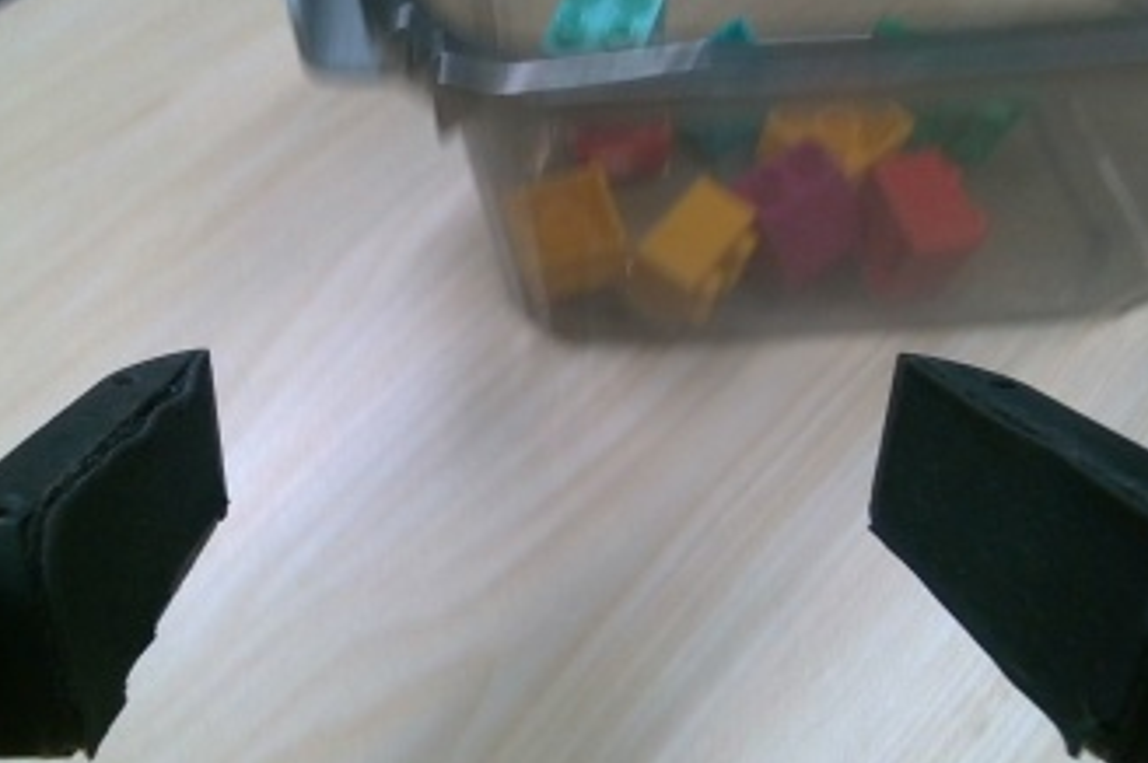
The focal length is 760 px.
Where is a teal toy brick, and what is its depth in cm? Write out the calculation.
Pixel: (610, 8)
Endpoints: (554, 14), (663, 14)
Span in pixels = 663 - 554 = 109 px
Physical span ≈ 3.7 cm
Distance = focal length × physical span / span in pixels = 760 × 3.7 / 109 = 25.8 cm
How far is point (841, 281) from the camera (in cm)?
19.5
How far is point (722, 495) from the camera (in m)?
0.216
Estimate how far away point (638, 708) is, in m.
0.194
